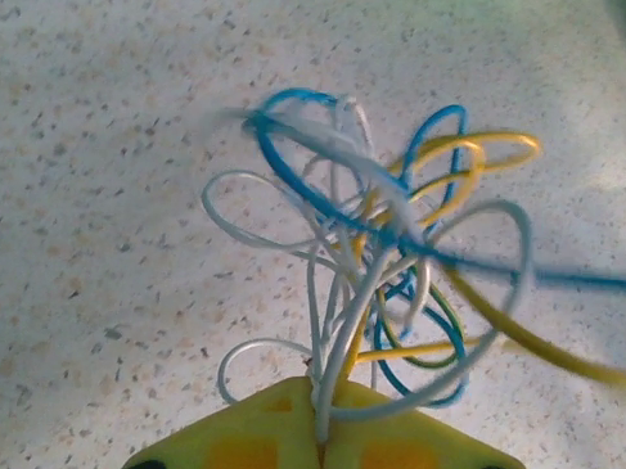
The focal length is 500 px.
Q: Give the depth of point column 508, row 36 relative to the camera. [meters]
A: 0.305 meters
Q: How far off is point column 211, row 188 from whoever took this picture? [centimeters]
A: 17.6 centimeters
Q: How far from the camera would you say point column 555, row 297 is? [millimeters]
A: 274 millimeters
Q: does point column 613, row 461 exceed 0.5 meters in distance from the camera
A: no
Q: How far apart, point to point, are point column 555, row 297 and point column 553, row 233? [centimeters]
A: 3.8 centimeters
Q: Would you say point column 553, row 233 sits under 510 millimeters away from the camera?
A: yes
